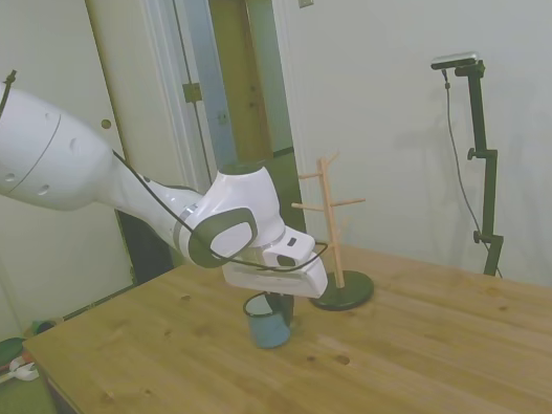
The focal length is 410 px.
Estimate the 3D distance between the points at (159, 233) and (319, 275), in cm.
27.3
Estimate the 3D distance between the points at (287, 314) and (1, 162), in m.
0.530
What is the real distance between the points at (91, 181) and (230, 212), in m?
0.198
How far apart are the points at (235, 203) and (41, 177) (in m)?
0.254
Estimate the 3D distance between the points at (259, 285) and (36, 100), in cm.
46.5
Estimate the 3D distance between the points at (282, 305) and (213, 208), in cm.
27.2
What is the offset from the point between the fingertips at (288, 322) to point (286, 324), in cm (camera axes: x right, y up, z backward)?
-0.3, 0.0, 1.2
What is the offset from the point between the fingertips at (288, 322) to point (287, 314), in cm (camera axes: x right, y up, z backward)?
0.0, 2.4, 2.8
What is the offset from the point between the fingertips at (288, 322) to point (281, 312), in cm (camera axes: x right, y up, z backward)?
-1.2, 2.7, 2.5
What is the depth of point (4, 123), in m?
0.396
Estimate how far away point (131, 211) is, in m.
0.623
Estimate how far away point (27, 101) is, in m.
0.422
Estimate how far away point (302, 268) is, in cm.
68.4
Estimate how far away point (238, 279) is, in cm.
77.1
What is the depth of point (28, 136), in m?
0.410
